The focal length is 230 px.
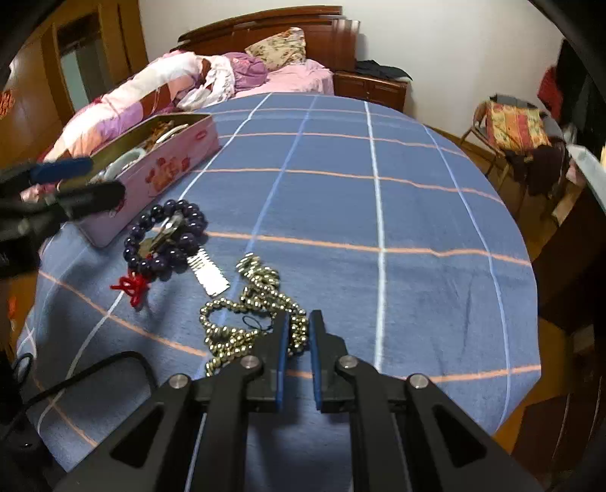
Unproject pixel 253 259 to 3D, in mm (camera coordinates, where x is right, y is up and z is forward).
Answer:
(-28, -1, 154)

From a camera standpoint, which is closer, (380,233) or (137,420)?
(137,420)

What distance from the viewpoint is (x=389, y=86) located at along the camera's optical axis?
1.165 m

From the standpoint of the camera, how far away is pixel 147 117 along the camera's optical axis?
2.448 ft

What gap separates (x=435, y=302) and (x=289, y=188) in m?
0.149

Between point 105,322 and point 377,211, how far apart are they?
0.752 feet

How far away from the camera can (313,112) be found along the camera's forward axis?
12.13 inches

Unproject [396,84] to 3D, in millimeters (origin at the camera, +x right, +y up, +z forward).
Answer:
(692, 1188, 1140)

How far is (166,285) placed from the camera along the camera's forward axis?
0.146m

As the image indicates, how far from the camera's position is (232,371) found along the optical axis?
2.80 inches

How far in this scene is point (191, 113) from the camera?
0.243 m

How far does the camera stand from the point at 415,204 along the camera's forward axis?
0.587ft

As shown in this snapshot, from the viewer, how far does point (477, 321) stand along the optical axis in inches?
4.21

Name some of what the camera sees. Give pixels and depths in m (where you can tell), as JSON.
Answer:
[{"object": "gold bead necklace", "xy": [250, 307]}, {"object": "round table", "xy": [417, 208], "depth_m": 0.175}, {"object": "pink tin box", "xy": [159, 174], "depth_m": 0.202}, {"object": "black cable", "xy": [92, 368]}, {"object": "silver watch", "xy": [210, 274], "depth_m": 0.150}, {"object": "dark purple bead bracelet", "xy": [167, 235]}]

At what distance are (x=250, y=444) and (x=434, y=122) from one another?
2280 millimetres

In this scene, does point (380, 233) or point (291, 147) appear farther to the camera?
point (291, 147)

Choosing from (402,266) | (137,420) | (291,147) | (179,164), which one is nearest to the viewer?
(137,420)

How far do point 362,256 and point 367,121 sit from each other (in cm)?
24.5
